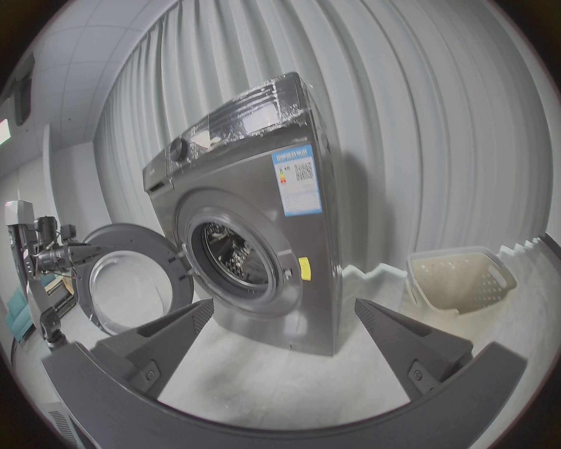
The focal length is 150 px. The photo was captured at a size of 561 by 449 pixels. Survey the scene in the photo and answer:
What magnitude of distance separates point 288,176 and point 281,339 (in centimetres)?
58.2

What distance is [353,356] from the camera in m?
0.436

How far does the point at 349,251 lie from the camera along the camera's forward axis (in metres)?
0.837

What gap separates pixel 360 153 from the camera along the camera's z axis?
60.9 centimetres

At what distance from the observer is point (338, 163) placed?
0.680 m

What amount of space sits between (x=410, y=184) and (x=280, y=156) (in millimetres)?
742

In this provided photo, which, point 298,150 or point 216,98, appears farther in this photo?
point 216,98

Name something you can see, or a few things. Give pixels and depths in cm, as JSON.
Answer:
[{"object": "machine", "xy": [316, 240], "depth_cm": 27.2}]

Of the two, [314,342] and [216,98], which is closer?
[314,342]

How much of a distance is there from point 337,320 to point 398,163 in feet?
2.393

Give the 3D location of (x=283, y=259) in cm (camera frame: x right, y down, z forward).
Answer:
(0.7, 7.8, 32.8)

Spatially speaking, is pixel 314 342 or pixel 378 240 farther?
pixel 378 240

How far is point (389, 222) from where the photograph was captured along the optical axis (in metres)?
0.710

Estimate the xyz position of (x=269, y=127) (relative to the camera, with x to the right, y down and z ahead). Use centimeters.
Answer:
(-1.6, -15.0, 20.9)

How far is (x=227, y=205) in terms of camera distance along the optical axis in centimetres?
32.5

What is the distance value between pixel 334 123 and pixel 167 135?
1253 millimetres

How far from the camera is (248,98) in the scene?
0.690ft

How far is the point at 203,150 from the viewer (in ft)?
0.888
